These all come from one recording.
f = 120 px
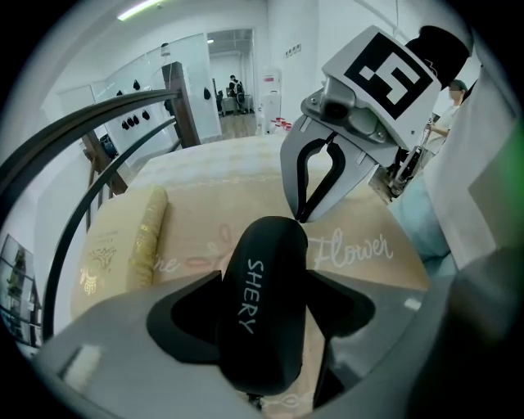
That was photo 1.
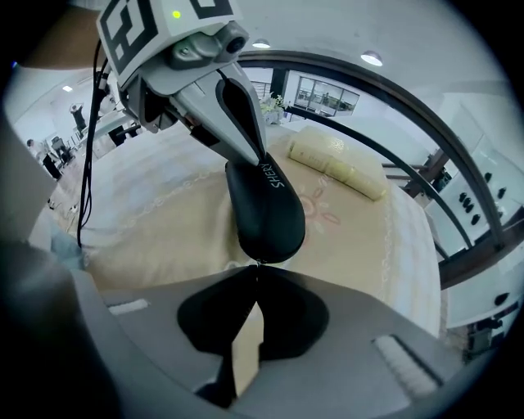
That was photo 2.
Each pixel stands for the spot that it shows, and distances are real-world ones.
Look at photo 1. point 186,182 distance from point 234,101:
5045 mm
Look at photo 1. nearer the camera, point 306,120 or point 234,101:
point 306,120
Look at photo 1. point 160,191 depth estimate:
168 mm
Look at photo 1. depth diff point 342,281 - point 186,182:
-151 mm
